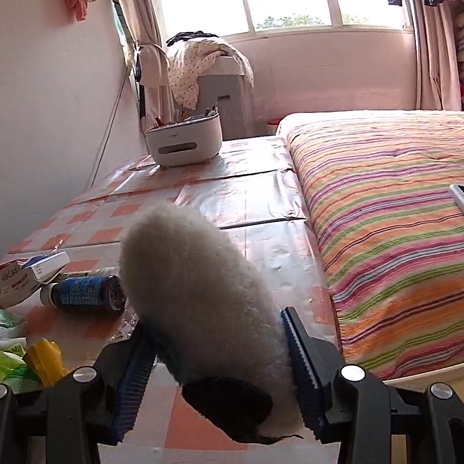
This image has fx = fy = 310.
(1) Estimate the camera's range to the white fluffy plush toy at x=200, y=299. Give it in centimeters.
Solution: About 9.3 cm.
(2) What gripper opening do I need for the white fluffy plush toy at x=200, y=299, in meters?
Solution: About 0.043 m.
